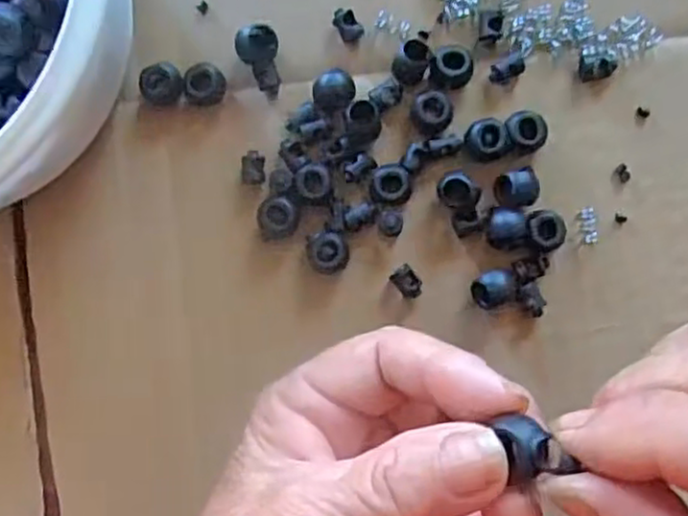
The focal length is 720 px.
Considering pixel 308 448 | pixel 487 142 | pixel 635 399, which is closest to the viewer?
pixel 635 399

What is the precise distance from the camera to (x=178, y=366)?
10.80 inches

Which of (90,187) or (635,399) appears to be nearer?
(635,399)

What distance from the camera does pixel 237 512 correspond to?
0.626ft

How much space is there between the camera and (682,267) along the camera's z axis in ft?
0.877

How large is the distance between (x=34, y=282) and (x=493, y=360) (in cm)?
17.6

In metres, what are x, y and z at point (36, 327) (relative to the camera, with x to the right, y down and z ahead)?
(-0.118, 0.027, 0.273)

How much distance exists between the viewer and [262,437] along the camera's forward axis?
0.674 ft

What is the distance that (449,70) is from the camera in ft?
0.857

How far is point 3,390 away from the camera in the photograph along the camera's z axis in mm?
274

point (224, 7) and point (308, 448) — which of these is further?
point (224, 7)

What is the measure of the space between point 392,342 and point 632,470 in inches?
2.77

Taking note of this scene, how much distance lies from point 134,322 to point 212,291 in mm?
33

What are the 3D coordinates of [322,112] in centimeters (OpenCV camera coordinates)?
(-0.8, -5.4, 26.6)

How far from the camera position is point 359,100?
0.871ft

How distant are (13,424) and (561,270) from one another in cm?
21.6

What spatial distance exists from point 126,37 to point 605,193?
7.28 inches

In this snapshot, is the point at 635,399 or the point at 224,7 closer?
the point at 635,399

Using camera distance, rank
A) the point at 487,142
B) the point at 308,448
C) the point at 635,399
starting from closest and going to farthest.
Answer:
the point at 635,399
the point at 308,448
the point at 487,142

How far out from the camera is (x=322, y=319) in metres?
0.270

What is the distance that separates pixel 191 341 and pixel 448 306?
0.098 m

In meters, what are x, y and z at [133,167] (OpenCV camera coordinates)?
(-0.080, -0.034, 0.272)

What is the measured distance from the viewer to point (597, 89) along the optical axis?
0.270m
